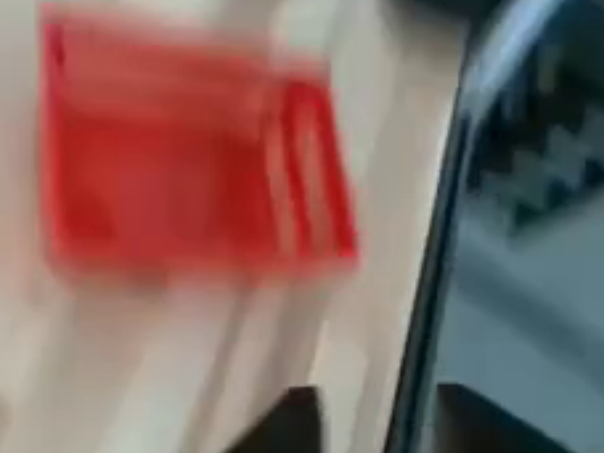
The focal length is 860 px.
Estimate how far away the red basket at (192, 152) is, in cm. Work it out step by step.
True size ≈ 12.0 cm
Opposite edges: (195, 270), (201, 39)
Size in pixels = sqrt((201 - 195)^2 + (270 - 39)^2) = 231 px
Depth = focal length * true size / size in pixels = 860 * 12.0 / 231 = 44.7 cm
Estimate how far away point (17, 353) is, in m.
0.370
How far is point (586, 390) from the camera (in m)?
2.128
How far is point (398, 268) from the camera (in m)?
0.517
